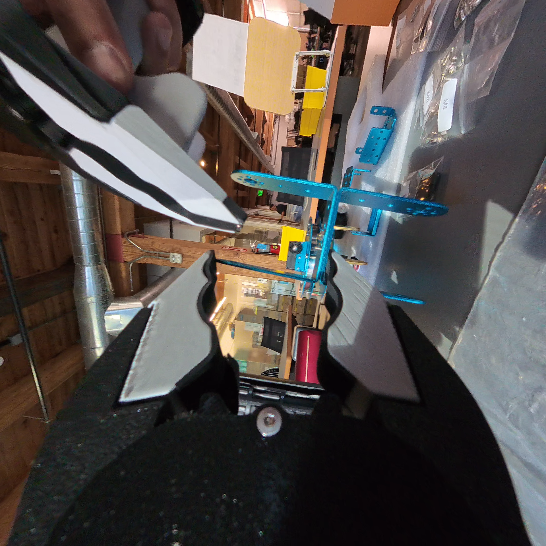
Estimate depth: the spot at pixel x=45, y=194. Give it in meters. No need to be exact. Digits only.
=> 2.45
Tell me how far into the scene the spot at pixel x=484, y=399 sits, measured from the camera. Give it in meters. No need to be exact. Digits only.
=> 0.11
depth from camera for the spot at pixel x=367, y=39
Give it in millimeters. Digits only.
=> 2977
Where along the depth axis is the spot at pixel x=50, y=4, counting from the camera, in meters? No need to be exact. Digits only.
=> 0.09
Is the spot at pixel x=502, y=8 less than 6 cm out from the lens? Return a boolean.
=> False
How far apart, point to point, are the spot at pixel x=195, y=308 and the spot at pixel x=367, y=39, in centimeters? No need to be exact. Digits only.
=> 438
